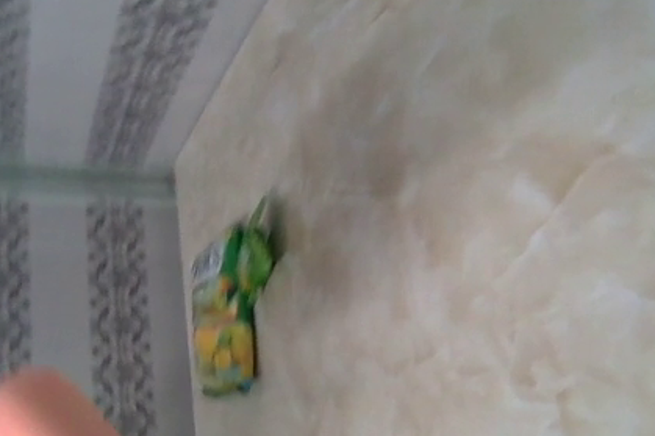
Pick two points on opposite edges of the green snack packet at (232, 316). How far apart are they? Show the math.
Physical size ≈ 14.4 cm
Edge pixels: (232, 227), (232, 391)
Size in the image = 391 - 227 = 164 px
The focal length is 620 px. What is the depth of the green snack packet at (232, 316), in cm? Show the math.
Distance from the camera = focal length * physical size / size in the image = 620 * 14.4 / 164 = 54.4 cm
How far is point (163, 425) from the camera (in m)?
0.760
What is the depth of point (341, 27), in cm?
39.2
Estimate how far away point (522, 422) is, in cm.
25.9
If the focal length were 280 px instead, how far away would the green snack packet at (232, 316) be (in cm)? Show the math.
Distance from the camera = focal length * physical size / size in the image = 280 * 14.4 / 164 = 24.6 cm
